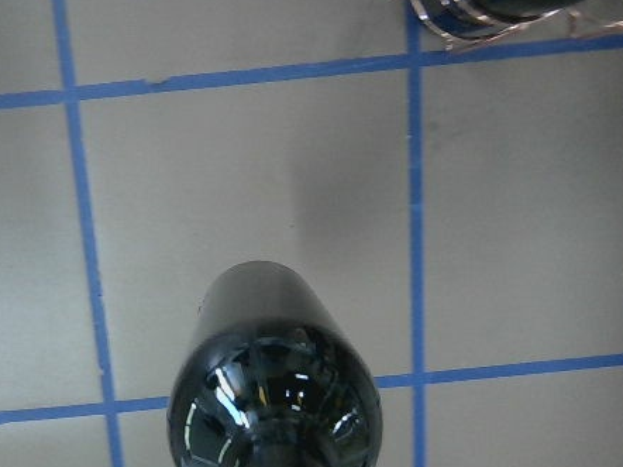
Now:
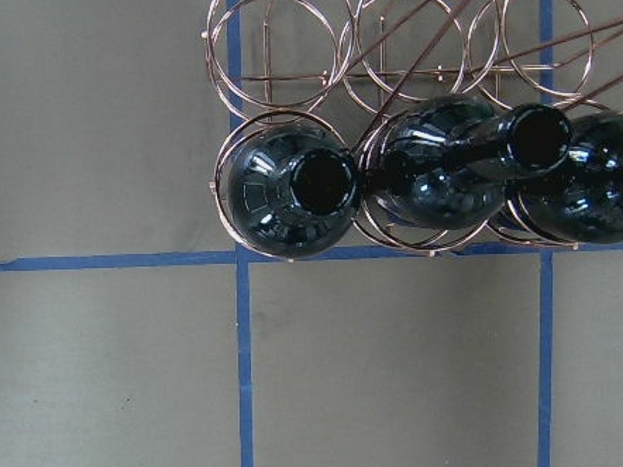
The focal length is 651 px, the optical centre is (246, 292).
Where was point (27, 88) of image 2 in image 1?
out of view
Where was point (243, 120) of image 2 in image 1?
out of view
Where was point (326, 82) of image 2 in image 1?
out of view
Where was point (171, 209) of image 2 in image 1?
[335, 9]
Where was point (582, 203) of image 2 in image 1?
out of view
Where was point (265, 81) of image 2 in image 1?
out of view
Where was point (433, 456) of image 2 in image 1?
[611, 269]
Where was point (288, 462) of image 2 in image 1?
[460, 283]
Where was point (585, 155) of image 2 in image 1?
out of view
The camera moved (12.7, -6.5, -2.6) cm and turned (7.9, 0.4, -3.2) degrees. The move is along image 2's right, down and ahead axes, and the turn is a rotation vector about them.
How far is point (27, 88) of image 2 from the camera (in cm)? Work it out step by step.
Match in image 1: out of view, so can't triangulate
Depth: about 49.4 cm
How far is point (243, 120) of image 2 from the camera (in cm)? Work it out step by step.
Match in image 1: out of view, so can't triangulate
Depth: about 49.8 cm
